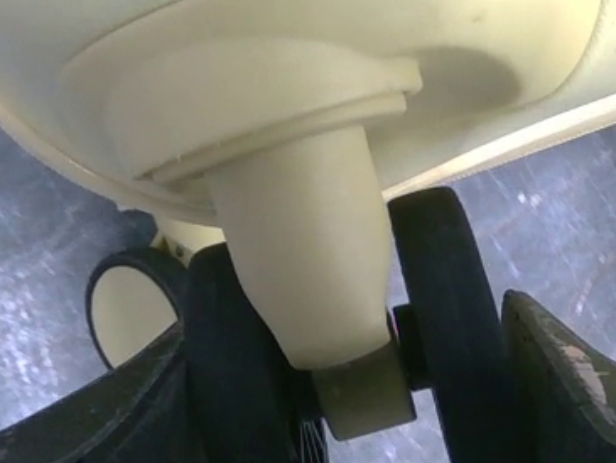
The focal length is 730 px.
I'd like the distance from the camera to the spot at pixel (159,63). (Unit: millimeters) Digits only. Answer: 89
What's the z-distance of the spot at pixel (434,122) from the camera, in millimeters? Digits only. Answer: 112
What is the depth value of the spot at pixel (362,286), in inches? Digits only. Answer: 4.1
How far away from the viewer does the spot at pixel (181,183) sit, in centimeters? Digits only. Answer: 10.4
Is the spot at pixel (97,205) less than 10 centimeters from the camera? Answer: no
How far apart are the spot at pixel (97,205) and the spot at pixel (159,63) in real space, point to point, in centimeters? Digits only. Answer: 22.4
